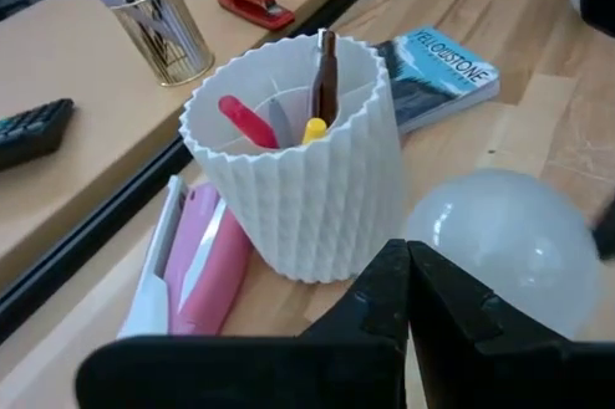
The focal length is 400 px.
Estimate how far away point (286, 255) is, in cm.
24.5
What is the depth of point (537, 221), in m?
0.116
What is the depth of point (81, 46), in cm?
66.0
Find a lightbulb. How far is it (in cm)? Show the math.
Position in the image: (494, 218)
Edge pixels: (438, 187), (599, 289)
Size in pixels = sqrt((599 - 438)^2 + (289 - 187)^2) = 191 px
Actual size ≈ 5.5 cm
Distance = focal length * actual size / size in pixels = 400 * 5.5 / 191 = 11.5 cm
